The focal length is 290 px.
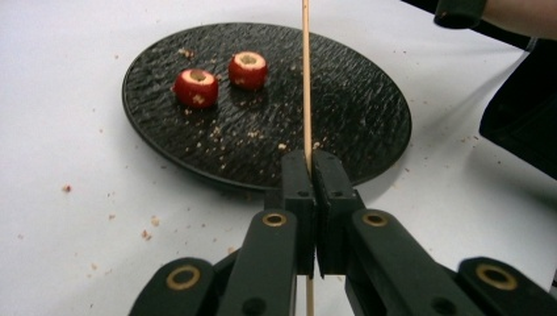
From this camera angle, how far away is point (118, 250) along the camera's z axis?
13.6 cm

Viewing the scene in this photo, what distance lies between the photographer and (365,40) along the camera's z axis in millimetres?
356

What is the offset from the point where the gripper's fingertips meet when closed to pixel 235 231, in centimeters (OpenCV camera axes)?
(-3.2, 3.1, 3.8)

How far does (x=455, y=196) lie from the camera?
0.19 metres

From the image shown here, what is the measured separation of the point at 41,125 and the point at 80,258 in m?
0.10

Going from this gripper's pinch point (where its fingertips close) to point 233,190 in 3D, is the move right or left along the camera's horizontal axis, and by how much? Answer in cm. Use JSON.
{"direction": "left", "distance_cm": 3.7}

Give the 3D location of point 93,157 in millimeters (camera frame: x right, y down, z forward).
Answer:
(-112, -1, 171)

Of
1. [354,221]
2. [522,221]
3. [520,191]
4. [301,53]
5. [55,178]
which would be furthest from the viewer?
[301,53]

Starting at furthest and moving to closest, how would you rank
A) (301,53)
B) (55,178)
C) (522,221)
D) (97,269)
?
(301,53) → (522,221) → (55,178) → (97,269)

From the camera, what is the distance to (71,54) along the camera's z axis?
0.794ft

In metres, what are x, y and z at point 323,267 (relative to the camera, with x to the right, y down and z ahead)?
(0.013, 0.031, 0.079)

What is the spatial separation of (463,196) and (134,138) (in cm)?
22.4

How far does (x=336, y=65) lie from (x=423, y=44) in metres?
0.19

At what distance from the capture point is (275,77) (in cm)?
24.8

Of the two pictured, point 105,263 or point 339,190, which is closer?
point 339,190

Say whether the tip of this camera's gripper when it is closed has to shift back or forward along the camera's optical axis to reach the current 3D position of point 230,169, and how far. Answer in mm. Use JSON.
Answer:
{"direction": "forward", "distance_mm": 42}

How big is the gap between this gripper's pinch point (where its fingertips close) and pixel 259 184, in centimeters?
3.9

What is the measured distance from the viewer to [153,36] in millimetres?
284

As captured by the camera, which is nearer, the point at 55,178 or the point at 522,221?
the point at 55,178

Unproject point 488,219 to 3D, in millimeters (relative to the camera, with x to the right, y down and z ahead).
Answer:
(135, 39, 182)

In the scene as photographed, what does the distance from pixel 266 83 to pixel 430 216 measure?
15.7 centimetres

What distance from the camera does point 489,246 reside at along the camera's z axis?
167 millimetres

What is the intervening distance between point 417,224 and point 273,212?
13.1 centimetres

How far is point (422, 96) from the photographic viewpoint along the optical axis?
0.28 meters

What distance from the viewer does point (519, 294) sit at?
51mm

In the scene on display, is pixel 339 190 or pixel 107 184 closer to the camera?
pixel 339 190

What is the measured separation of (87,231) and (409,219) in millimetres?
177
